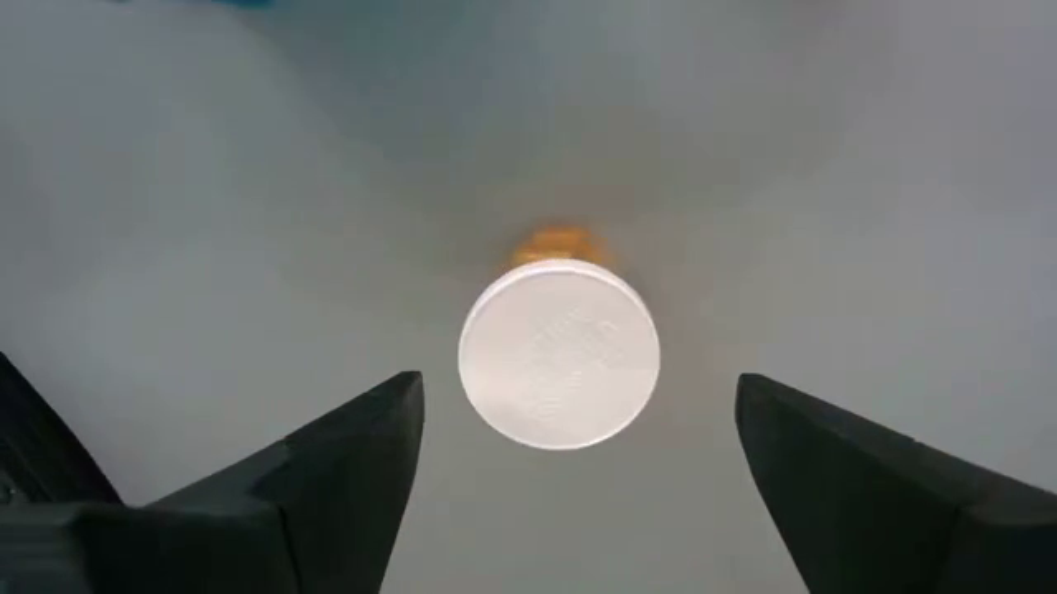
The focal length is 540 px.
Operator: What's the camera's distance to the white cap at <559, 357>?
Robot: 11.2 centimeters
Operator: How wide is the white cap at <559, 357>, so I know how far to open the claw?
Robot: 4.3 centimeters
